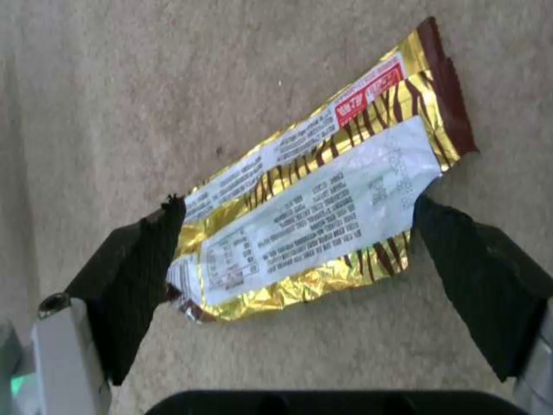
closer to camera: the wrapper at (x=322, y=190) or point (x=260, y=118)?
wrapper at (x=322, y=190)
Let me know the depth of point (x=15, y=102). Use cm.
36.0
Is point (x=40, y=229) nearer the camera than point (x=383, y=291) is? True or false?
false
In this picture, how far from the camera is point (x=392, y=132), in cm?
13.2
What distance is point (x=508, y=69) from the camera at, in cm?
12.1
